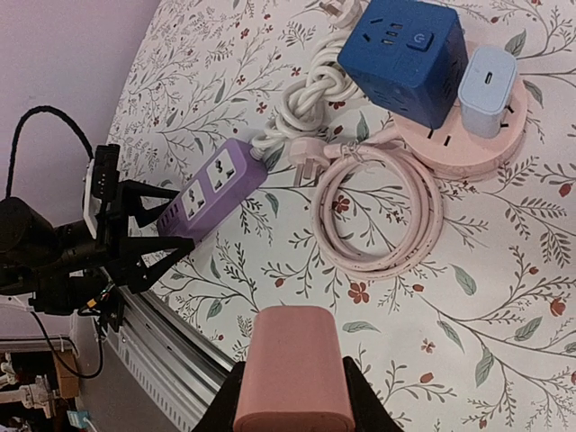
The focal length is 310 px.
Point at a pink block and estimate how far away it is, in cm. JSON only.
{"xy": [294, 391], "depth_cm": 5.9}
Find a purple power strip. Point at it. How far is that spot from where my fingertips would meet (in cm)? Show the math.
Where the fingertips would meet: at (292, 372), depth ~ 9.3 cm
Purple power strip: at (232, 175), depth ~ 28.8 cm
Forward = object depth - fingertip depth = 28.8 - 9.3 = 19.5 cm
Right of the fingertips ~ -5.5 cm
Down from the fingertips ~ -9.0 cm
Distance = sqrt(forward**2 + right**2 + down**2) = sqrt(19.5**2 + (-5.5)**2 + (-9.0)**2) = 22.2 cm
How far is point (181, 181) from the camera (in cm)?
39.1
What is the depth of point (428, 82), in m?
0.139
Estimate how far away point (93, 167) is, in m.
0.246
